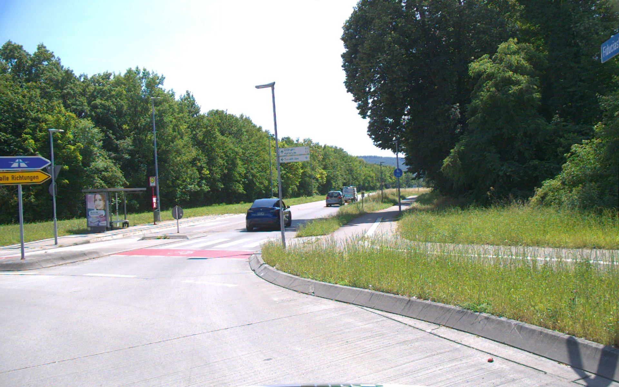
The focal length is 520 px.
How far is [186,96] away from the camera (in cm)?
7392

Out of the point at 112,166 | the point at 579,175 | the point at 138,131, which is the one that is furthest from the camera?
the point at 138,131

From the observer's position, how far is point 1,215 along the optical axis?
39.4 metres

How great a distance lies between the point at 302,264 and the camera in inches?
391

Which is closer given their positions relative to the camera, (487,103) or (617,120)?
(617,120)

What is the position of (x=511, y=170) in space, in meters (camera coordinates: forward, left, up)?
(26.15, -9.87, 0.94)

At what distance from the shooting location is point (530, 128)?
1084 inches

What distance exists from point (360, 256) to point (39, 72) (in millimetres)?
50216

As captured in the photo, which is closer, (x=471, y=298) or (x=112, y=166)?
(x=471, y=298)

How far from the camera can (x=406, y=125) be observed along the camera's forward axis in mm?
42630

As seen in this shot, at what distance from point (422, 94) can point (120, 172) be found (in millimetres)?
29278

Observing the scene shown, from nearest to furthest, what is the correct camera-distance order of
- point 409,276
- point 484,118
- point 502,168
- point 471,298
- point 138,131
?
point 471,298, point 409,276, point 502,168, point 484,118, point 138,131

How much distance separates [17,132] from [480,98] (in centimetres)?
4192

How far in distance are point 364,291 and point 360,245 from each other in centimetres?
270

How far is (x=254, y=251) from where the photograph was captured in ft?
54.0

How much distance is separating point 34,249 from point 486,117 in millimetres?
22659

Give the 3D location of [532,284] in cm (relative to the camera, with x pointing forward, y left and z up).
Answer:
(668, -280, -115)

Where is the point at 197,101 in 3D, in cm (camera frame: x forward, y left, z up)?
(7439, 1670, 1205)

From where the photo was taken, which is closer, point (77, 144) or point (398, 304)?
point (398, 304)

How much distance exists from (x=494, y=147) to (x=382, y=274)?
22943mm

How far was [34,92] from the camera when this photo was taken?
4546 centimetres

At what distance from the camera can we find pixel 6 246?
79.1 ft

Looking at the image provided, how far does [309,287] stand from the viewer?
8.61 m
